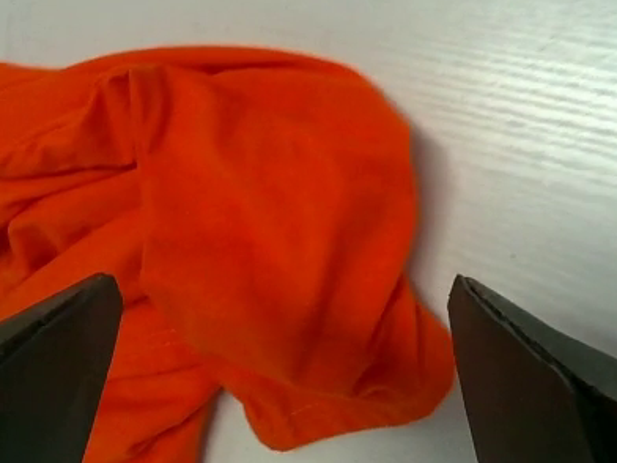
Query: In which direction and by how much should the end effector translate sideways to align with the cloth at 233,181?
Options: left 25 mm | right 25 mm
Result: left 25 mm
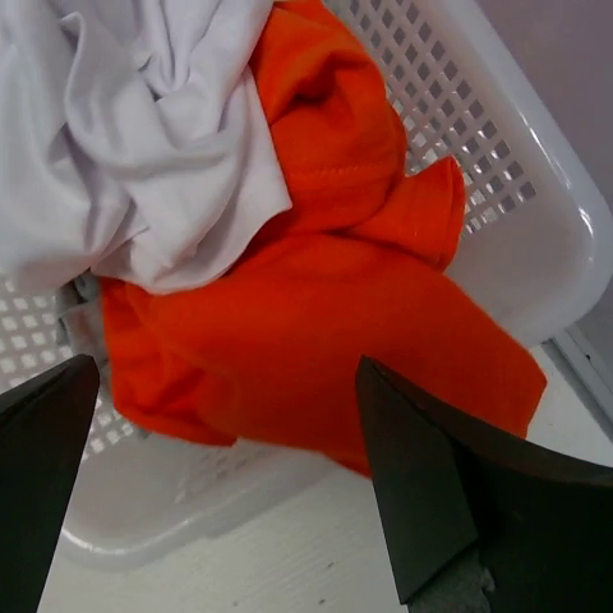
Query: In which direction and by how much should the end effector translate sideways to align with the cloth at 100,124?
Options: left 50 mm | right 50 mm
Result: left 50 mm
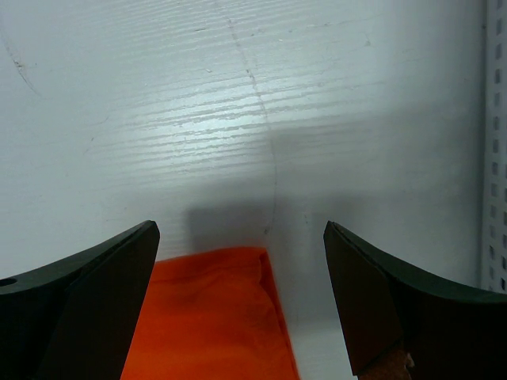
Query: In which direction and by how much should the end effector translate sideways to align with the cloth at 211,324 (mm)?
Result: left 19 mm
